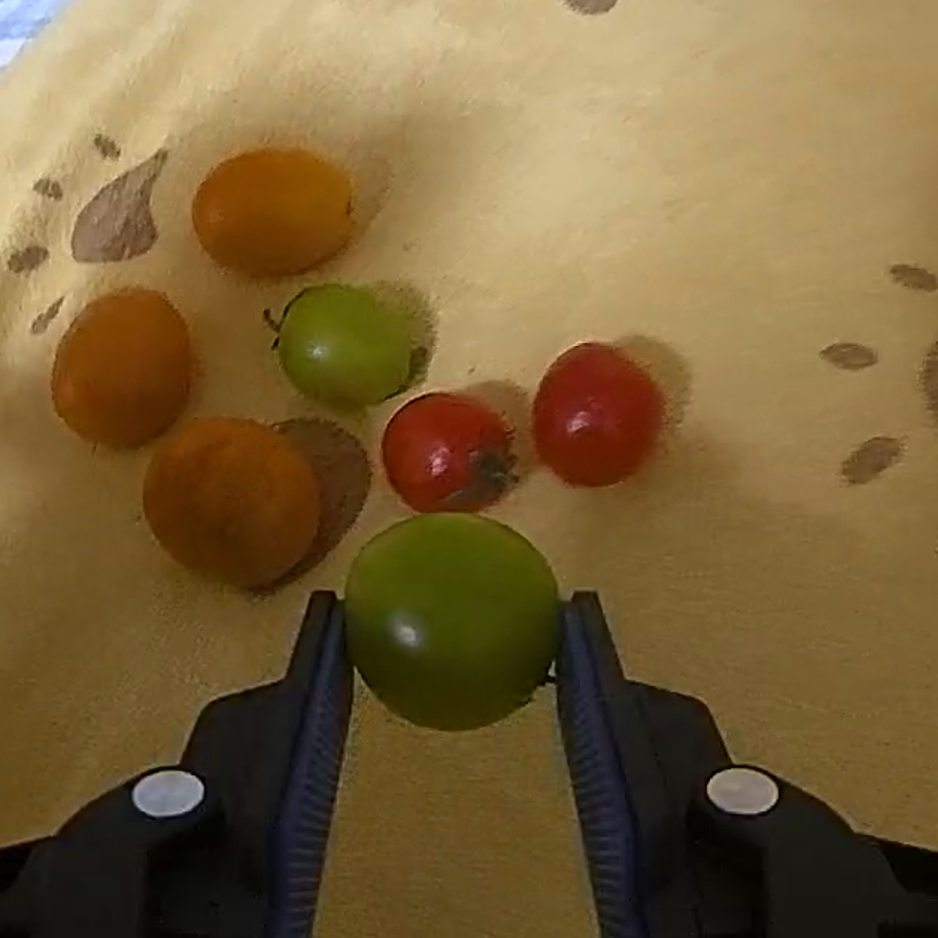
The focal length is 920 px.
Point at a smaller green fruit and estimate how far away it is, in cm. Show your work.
Position in the image: (345, 340)
Opposite edges: (278, 347), (413, 347)
Size in the image = 413 - 278 = 135 px
True size ≈ 3.2 cm
Distance from the camera = focal length * true size / size in the image = 920 * 3.2 / 135 = 21.8 cm
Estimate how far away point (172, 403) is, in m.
0.22
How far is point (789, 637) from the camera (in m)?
0.16
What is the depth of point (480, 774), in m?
0.16
